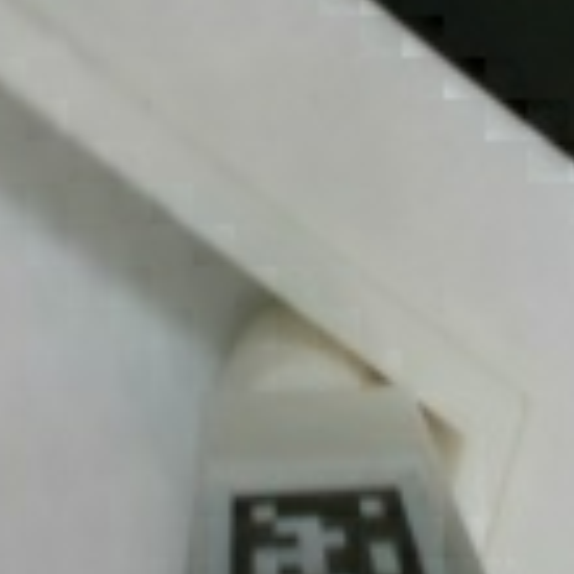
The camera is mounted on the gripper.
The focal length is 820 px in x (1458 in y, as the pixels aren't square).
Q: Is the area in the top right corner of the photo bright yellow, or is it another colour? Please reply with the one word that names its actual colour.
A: Black
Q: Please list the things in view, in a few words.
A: Pale diagonal panel, pale finger-like part, patterned tag, white surface, dark corner area
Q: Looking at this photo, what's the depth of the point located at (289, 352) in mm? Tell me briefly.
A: Maybe 125 mm.
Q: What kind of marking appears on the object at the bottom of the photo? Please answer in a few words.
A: A black-and-white blocky square pattern
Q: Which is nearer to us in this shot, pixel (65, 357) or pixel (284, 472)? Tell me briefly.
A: Should be pixel (284, 472).
